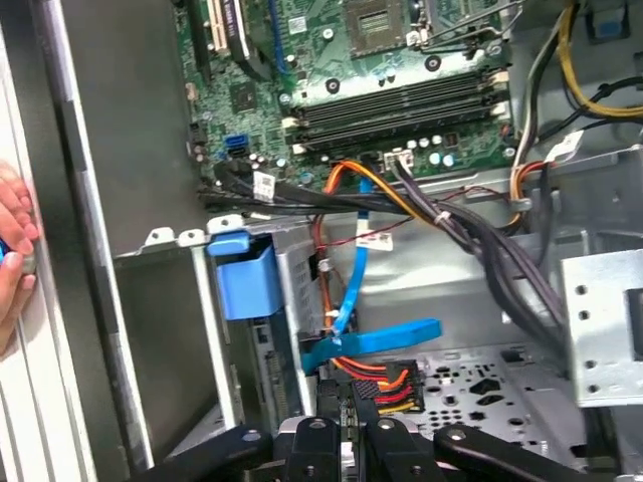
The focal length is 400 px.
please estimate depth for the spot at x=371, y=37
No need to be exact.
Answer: approx. 293 millimeters
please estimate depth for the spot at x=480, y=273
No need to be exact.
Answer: approx. 313 millimeters
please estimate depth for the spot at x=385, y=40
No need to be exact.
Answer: approx. 291 millimeters
